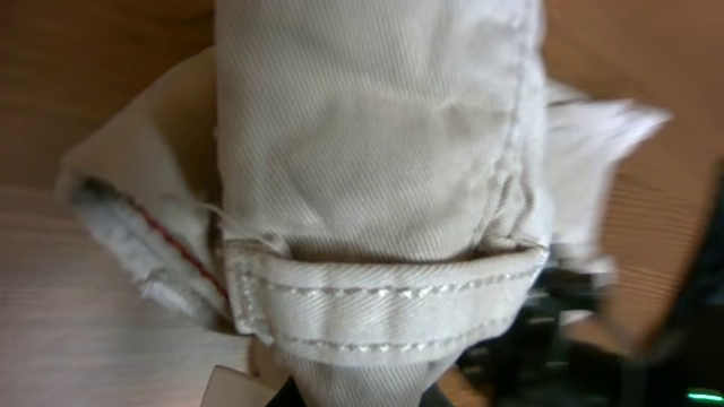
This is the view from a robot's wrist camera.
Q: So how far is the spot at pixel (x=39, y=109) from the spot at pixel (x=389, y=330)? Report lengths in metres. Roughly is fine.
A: 0.20 m
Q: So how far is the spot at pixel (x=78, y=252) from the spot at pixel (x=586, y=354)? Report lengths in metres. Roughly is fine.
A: 0.32 m
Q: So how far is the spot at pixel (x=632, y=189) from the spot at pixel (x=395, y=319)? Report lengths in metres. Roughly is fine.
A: 0.53 m
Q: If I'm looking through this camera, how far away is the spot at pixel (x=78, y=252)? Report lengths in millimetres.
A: 194 mm
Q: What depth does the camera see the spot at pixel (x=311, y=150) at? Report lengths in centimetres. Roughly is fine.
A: 7 cm
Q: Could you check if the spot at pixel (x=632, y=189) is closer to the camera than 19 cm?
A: no
